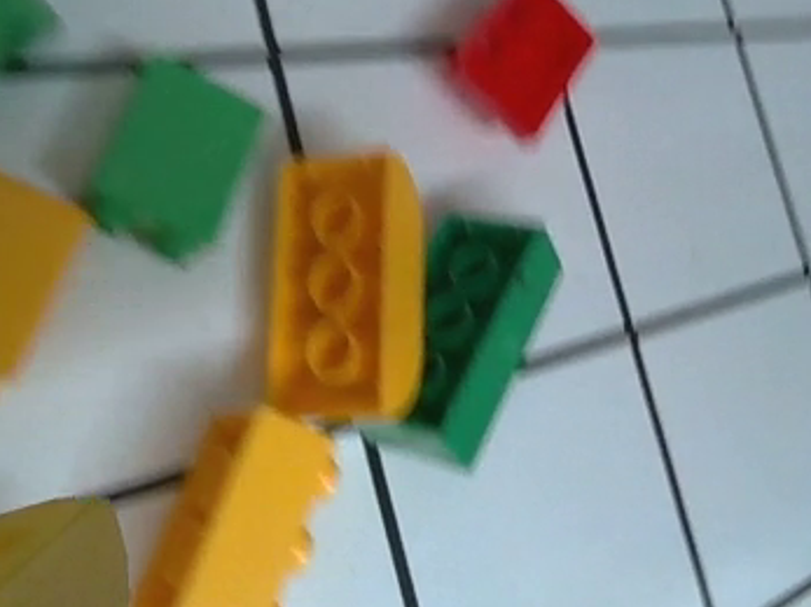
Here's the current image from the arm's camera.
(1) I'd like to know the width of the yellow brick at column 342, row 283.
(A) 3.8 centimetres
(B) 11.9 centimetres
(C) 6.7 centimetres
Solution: (A)
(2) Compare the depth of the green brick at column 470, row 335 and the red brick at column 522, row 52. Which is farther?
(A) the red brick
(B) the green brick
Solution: (A)
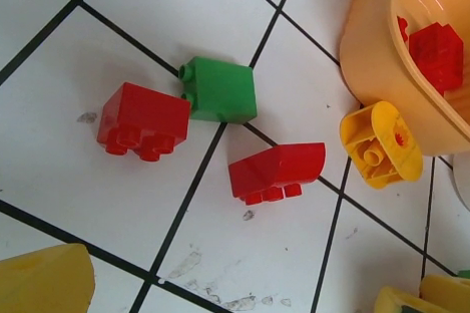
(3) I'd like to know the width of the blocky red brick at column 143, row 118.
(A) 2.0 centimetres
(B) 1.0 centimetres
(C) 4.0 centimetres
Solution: (C)
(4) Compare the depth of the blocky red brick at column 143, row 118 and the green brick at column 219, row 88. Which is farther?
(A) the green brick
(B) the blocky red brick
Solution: (A)
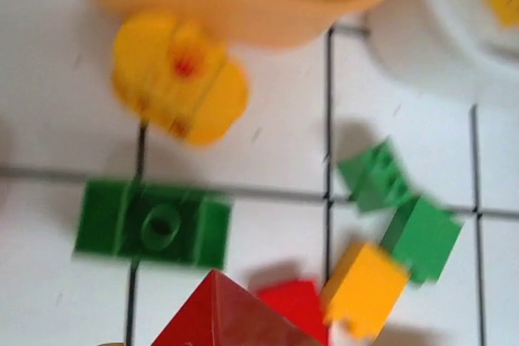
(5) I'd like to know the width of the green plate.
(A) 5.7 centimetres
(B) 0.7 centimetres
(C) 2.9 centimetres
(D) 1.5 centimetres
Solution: (C)
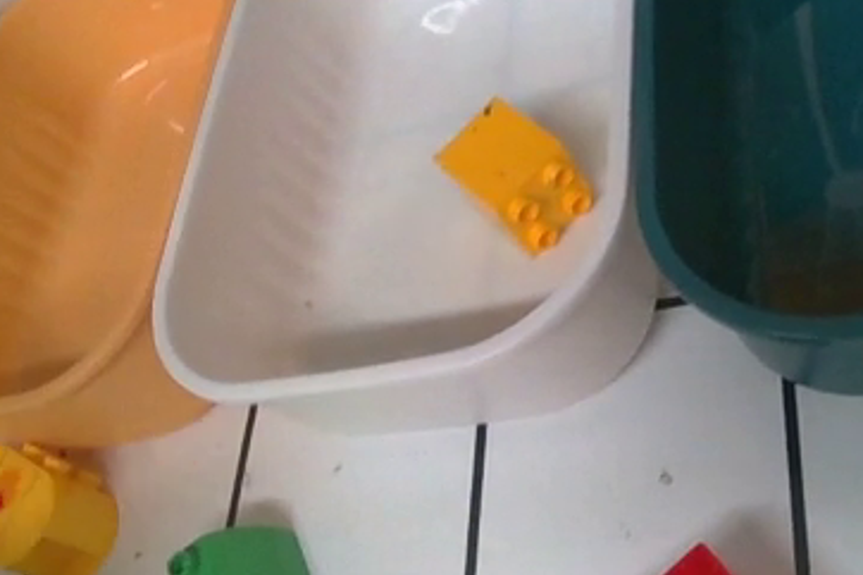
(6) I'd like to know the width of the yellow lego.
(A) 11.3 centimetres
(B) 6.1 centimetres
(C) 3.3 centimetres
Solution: (C)
